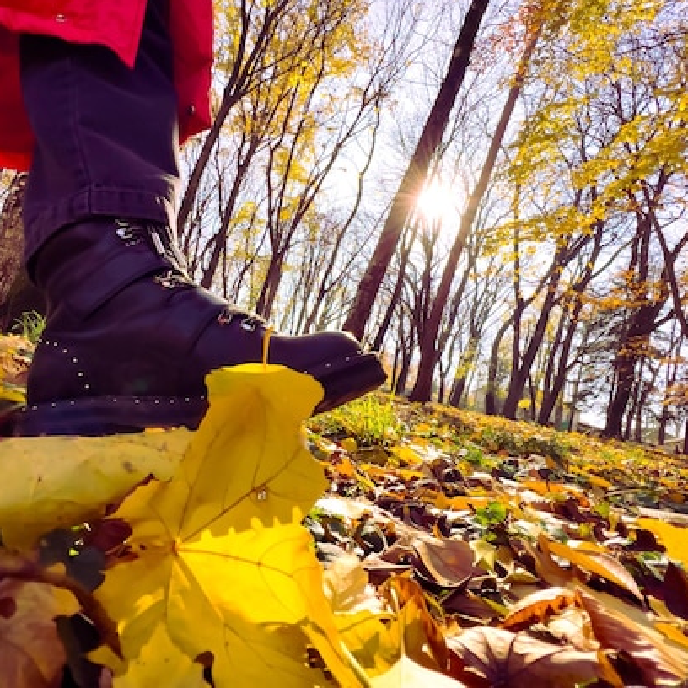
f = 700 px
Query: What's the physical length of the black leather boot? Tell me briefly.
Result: Looks like 27.1 cm.
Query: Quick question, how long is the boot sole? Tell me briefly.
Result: 29.3 cm, roughly.
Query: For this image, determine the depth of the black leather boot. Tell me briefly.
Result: Looks like 55.0 cm.
